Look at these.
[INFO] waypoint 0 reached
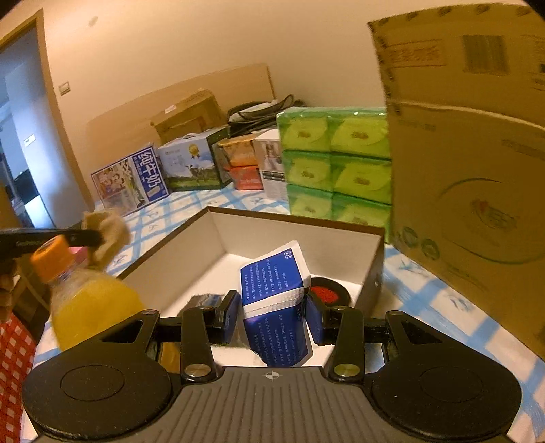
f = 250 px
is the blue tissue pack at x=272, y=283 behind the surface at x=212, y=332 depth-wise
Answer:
yes
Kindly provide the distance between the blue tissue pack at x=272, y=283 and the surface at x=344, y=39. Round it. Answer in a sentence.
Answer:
The 3D distance between the blue tissue pack at x=272, y=283 and the surface at x=344, y=39 comes to 124 centimetres.
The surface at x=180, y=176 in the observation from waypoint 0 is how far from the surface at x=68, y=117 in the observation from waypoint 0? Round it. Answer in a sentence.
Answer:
The real-world distance between the surface at x=68, y=117 in the observation from waypoint 0 and the surface at x=180, y=176 in the observation from waypoint 0 is approximately 126 centimetres.
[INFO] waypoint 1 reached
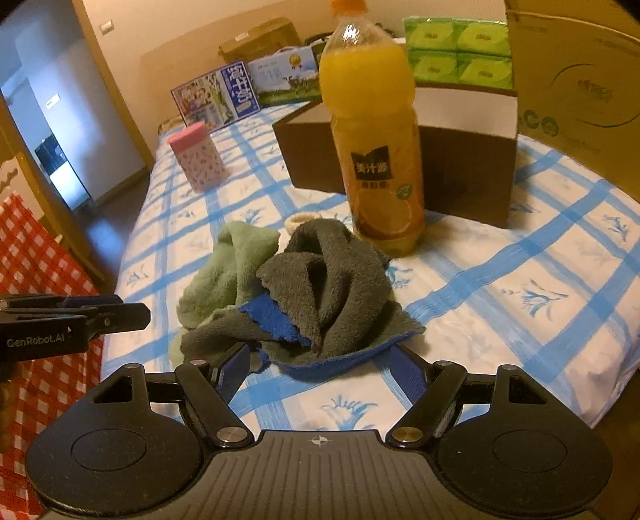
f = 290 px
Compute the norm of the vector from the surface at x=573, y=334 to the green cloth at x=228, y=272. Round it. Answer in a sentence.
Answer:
As the crow flies, the surface at x=573, y=334 to the green cloth at x=228, y=272 is 34 centimetres.
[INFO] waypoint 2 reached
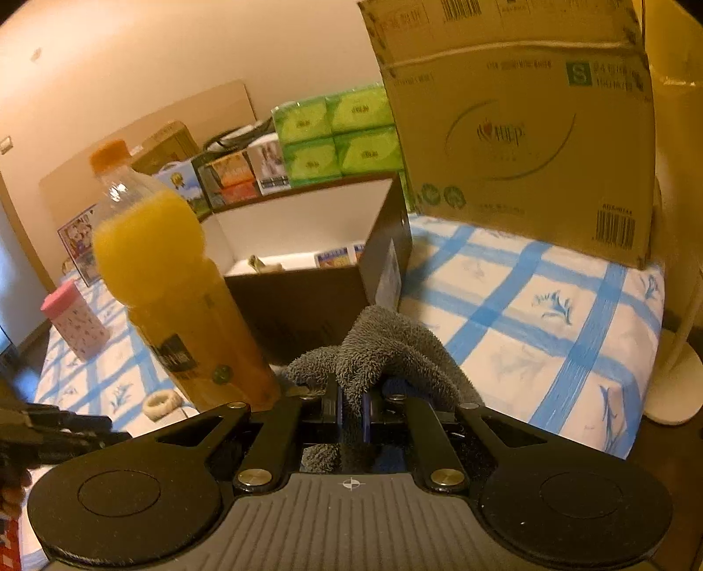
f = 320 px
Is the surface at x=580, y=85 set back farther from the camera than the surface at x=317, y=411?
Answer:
yes
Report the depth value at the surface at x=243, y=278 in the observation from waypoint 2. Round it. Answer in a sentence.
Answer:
The surface at x=243, y=278 in the observation from waypoint 2 sits 28 centimetres from the camera.
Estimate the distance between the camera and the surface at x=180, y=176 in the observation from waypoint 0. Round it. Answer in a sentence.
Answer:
The estimated depth of the surface at x=180, y=176 in the observation from waypoint 0 from the camera is 95 centimetres.
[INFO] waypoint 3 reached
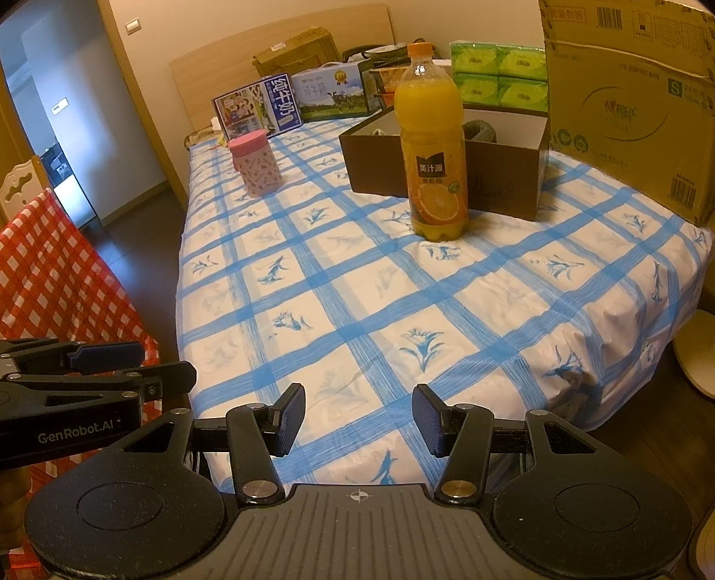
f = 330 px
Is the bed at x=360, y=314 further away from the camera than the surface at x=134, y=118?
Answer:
no
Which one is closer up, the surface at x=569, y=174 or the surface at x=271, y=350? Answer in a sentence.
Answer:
Comparing the surface at x=569, y=174 with the surface at x=271, y=350, the nearer to the camera is the surface at x=271, y=350.
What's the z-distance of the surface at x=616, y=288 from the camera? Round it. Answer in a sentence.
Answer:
From the viewpoint of this photo, the surface at x=616, y=288 is 33 centimetres away.
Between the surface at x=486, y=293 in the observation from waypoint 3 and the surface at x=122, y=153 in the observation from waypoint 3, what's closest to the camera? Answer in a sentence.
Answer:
Looking at the surface at x=486, y=293 in the observation from waypoint 3 and the surface at x=122, y=153 in the observation from waypoint 3, what sits nearer the lens is the surface at x=486, y=293 in the observation from waypoint 3.
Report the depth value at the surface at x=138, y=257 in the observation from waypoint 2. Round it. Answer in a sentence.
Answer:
From the lens, the surface at x=138, y=257 in the observation from waypoint 2 is about 18 centimetres away.
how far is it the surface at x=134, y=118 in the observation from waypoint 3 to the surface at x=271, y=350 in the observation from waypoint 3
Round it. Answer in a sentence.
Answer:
A straight line from the surface at x=134, y=118 in the observation from waypoint 3 to the surface at x=271, y=350 in the observation from waypoint 3 would be 305 centimetres long.
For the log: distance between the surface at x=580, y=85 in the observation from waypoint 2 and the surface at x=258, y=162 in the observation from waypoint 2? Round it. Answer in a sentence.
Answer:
The surface at x=580, y=85 in the observation from waypoint 2 and the surface at x=258, y=162 in the observation from waypoint 2 are 69 centimetres apart.
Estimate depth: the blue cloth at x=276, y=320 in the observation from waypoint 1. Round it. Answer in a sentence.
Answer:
The blue cloth at x=276, y=320 in the observation from waypoint 1 is at a depth of 26 centimetres.
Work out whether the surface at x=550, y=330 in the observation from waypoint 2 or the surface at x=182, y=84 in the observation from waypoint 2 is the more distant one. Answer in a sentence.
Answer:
From the camera's viewpoint, the farther of the surface at x=550, y=330 in the observation from waypoint 2 and the surface at x=182, y=84 in the observation from waypoint 2 is the surface at x=182, y=84 in the observation from waypoint 2.
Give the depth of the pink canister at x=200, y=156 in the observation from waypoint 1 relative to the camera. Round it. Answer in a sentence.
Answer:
Looking through the camera, the pink canister at x=200, y=156 in the observation from waypoint 1 is about 54 centimetres away.
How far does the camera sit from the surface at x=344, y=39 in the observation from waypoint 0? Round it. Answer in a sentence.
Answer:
The distance from the camera to the surface at x=344, y=39 in the observation from waypoint 0 is 88 centimetres.
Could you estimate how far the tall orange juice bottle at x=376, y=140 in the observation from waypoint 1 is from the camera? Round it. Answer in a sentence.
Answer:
Relative to the camera, the tall orange juice bottle at x=376, y=140 in the observation from waypoint 1 sits at a depth of 24 centimetres.
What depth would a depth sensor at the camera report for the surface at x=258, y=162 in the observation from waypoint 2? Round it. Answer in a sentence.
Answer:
The z-distance from the camera to the surface at x=258, y=162 in the observation from waypoint 2 is 72 centimetres.
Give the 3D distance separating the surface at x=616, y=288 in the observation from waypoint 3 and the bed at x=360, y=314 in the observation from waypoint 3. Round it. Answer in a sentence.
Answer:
The direct distance between the surface at x=616, y=288 in the observation from waypoint 3 and the bed at x=360, y=314 in the observation from waypoint 3 works out to 33 centimetres.
